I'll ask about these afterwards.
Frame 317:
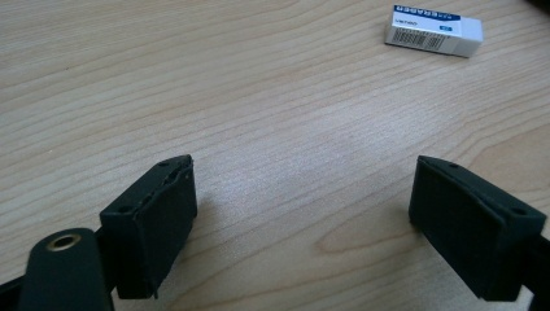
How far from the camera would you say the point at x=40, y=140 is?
4.7 in
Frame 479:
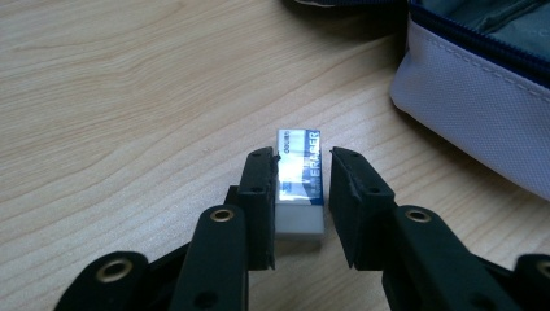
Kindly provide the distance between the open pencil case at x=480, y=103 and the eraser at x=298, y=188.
2.7 in
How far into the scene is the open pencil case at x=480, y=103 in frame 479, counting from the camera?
3.8 in
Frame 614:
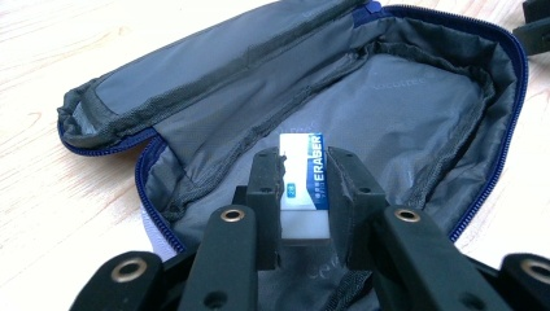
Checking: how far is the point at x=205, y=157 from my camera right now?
6.2 in
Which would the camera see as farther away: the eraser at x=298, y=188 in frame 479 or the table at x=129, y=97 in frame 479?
The table
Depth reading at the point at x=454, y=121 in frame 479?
4.1 in
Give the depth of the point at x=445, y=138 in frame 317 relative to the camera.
4.7 in
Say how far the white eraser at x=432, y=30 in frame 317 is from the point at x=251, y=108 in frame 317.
3.7 in
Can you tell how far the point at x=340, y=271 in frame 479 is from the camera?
3.9 in
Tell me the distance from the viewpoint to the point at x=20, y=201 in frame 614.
6.0 in
